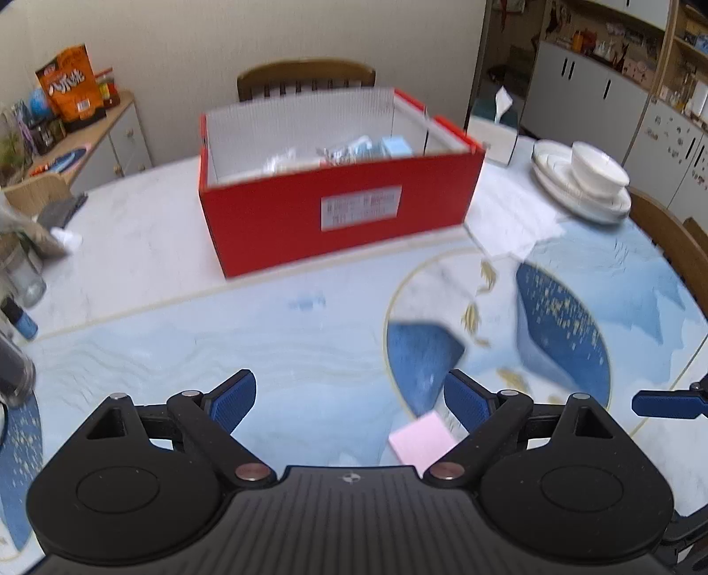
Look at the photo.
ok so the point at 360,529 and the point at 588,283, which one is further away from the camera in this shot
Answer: point at 588,283
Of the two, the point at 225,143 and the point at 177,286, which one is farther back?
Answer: point at 225,143
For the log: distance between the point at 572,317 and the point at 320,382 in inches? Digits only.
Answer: 10.9
